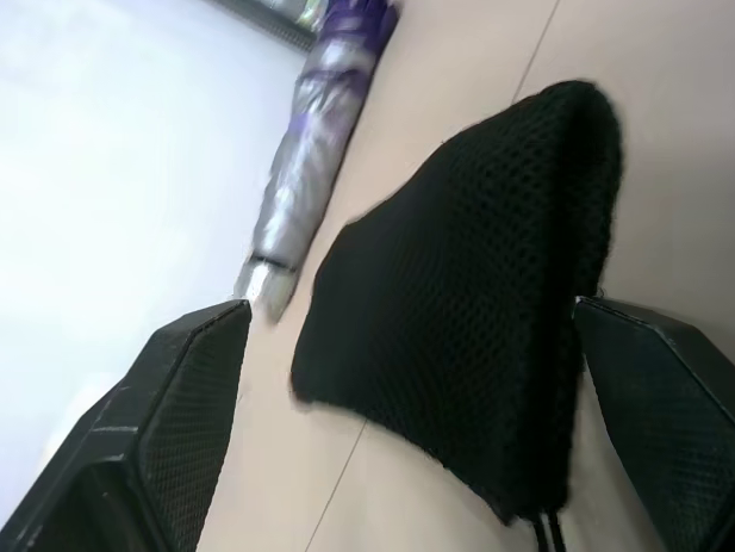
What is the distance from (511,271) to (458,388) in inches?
1.29

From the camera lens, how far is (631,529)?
0.084 metres

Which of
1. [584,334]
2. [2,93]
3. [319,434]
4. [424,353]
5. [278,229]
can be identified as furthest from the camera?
[2,93]

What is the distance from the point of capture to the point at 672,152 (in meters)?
0.099

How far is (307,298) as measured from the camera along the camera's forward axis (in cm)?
29.4

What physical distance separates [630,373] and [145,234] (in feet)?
2.088

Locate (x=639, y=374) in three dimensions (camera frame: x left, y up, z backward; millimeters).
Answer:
(-44, -16, -76)

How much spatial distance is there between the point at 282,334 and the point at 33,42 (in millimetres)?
514

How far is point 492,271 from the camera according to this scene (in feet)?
0.353

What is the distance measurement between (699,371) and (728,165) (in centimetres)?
4.9

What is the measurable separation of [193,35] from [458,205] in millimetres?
614

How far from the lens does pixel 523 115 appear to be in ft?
0.353

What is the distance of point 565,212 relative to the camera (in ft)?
0.314

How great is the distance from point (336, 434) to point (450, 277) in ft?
0.346

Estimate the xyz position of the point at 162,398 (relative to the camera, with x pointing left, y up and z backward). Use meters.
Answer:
(0.027, -0.016, -0.062)

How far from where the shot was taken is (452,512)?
12.5 centimetres

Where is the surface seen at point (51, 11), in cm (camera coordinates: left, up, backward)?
(37.2, 31.2, -54.9)

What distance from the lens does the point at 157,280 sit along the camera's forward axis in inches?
24.63

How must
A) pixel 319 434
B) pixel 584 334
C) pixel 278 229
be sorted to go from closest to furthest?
pixel 584 334, pixel 319 434, pixel 278 229

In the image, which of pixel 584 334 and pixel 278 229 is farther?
pixel 278 229

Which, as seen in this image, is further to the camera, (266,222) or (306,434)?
(266,222)

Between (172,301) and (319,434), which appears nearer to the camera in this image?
(319,434)

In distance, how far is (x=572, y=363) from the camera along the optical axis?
0.093 metres
